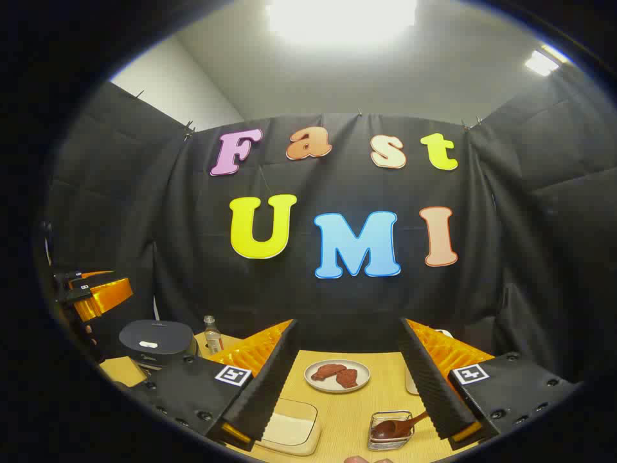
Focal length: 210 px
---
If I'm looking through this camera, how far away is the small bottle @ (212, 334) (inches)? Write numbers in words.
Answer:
twenty-three inches
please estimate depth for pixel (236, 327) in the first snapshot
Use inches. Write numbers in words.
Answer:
thirty-two inches
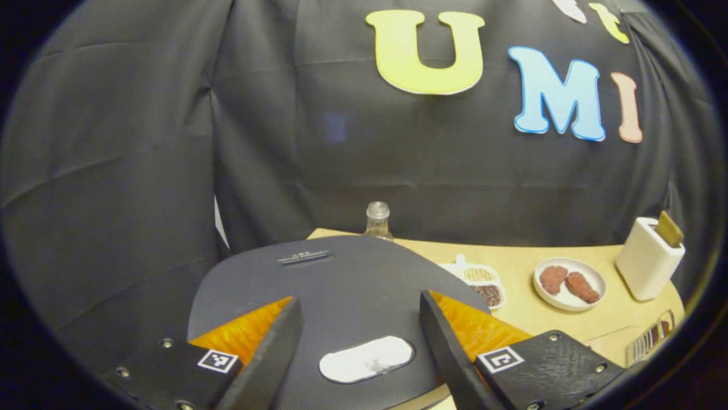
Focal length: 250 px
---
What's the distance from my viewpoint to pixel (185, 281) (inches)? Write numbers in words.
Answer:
twenty-two inches
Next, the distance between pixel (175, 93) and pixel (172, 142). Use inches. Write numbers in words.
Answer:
seven inches
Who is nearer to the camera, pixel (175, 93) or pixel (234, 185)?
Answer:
pixel (175, 93)
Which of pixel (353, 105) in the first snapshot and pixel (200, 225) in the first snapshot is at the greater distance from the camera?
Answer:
pixel (353, 105) in the first snapshot
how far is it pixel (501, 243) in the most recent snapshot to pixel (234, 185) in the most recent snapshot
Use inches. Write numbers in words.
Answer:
thirty-six inches
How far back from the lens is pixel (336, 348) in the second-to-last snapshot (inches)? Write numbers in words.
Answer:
twenty-nine inches
